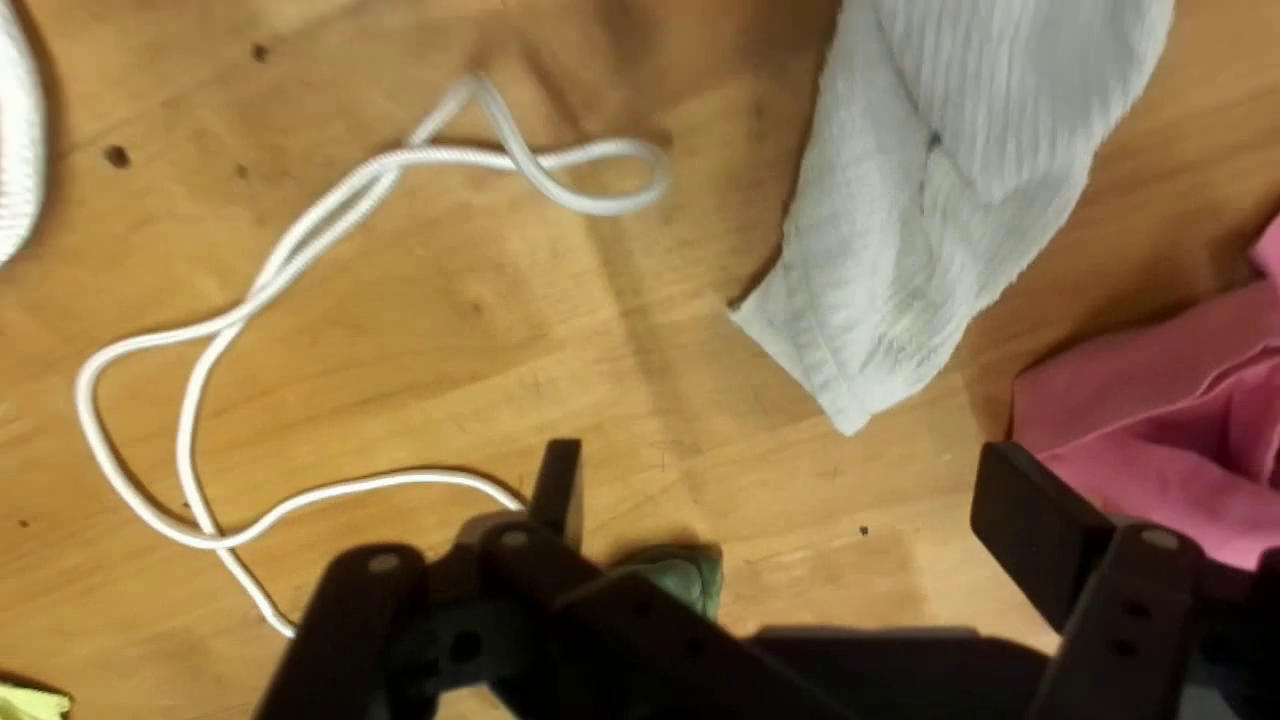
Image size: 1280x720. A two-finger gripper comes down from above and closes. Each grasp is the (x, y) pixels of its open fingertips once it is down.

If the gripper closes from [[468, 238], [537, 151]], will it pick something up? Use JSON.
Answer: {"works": false, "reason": "finger_hits_object"}

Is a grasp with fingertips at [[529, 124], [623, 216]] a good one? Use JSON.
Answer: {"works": false, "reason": "finger_hits_object"}

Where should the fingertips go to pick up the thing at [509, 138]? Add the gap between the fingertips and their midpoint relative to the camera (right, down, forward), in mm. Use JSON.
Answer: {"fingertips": [[539, 197], [582, 125]], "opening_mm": 30, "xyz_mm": [-30, -72, 260]}

